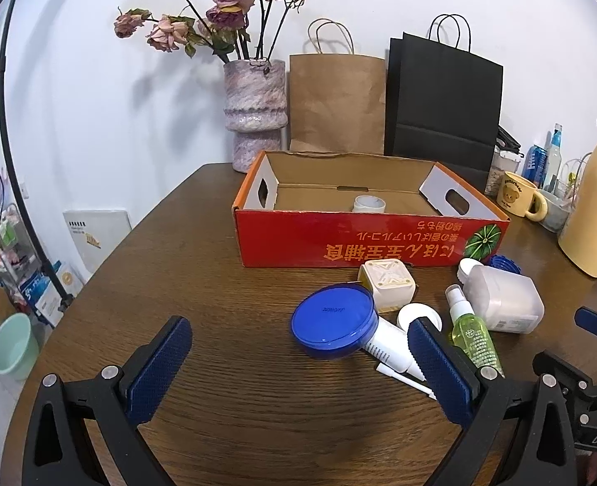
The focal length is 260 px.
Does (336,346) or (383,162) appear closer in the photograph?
(336,346)

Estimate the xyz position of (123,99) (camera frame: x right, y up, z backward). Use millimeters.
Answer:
(-485, 396, -502)

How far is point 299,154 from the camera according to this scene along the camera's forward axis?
41.2 centimetres

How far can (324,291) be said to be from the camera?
0.21m

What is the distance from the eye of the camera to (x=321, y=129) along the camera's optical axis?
0.49 m

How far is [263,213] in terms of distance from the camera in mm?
227

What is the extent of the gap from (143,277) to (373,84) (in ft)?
1.70

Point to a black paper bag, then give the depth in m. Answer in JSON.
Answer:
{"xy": [444, 99], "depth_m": 0.388}

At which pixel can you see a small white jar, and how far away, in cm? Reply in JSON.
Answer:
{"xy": [368, 203], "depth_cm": 35.8}

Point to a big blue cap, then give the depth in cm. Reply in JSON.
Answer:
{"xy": [334, 320], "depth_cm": 17.5}

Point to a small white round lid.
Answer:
(418, 312)

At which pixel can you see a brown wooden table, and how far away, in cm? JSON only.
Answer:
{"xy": [218, 415], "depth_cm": 13.7}

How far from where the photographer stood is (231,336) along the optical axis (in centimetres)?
19.5

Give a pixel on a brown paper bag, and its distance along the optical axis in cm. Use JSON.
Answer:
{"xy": [336, 104], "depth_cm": 45.9}

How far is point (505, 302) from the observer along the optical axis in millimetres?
170

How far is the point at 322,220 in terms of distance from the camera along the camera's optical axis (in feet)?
0.76

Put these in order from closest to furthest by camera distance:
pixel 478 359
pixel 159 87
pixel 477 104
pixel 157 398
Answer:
1. pixel 157 398
2. pixel 478 359
3. pixel 477 104
4. pixel 159 87

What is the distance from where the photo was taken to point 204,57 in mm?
459

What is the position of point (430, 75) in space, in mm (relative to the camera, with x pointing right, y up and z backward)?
(254, 322, -367)

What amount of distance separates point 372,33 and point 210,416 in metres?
0.67

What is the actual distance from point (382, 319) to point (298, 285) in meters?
0.09

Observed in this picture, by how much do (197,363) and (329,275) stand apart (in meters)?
0.15

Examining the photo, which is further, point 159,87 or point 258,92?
point 159,87
